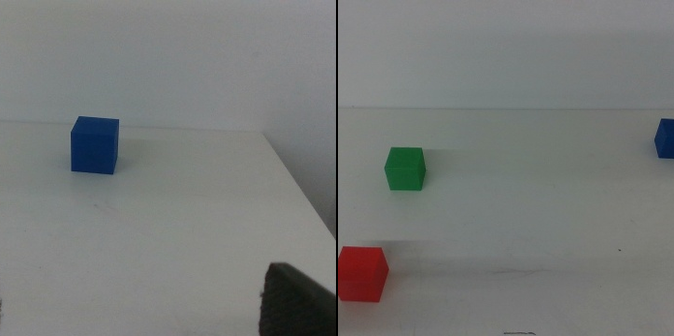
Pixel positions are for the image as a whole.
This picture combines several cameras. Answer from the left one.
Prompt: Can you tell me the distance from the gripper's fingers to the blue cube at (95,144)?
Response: About 37.7 cm.

